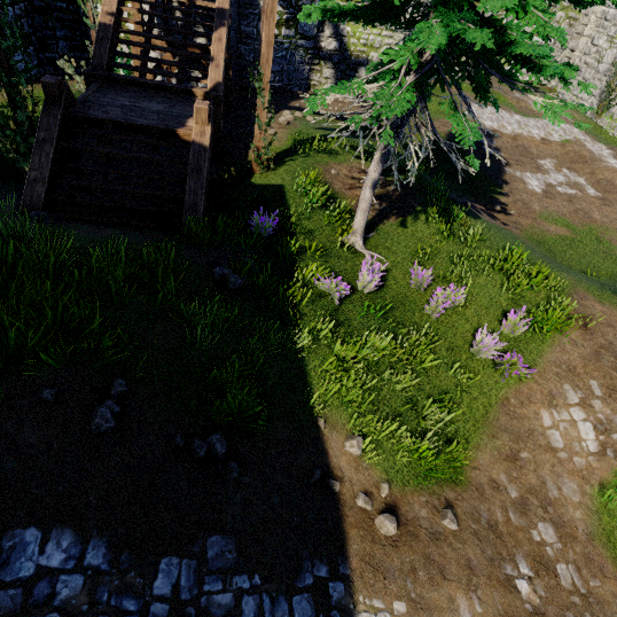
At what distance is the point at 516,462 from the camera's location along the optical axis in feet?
21.0

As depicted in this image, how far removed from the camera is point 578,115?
2409 cm

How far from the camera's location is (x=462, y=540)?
5196mm

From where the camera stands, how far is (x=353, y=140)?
14.2 meters

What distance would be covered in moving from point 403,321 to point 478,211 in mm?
7278

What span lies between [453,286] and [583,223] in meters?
10.2

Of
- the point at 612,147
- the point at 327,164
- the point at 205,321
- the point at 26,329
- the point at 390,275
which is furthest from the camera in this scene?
the point at 612,147

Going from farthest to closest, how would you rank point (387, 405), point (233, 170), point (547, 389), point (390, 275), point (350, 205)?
point (350, 205) → point (233, 170) → point (390, 275) → point (547, 389) → point (387, 405)

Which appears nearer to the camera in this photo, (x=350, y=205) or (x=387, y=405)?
(x=387, y=405)

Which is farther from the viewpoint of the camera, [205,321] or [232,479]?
[205,321]

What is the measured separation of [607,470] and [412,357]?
3817mm

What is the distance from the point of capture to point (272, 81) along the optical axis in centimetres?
1764

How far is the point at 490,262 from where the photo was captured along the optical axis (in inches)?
371

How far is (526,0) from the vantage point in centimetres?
566

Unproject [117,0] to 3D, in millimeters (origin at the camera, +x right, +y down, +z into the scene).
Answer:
(-5312, -8501, 10515)

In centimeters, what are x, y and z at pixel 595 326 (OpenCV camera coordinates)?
(654, 43, 867)

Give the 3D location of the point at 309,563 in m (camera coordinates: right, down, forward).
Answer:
(0.01, 3.16, 4.34)

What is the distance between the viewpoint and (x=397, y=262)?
9.63 metres

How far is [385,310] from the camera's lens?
8.05m

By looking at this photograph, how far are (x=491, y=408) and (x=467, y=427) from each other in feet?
2.32

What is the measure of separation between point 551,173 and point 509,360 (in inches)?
570

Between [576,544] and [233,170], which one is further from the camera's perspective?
[233,170]

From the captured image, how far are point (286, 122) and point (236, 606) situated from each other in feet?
44.6
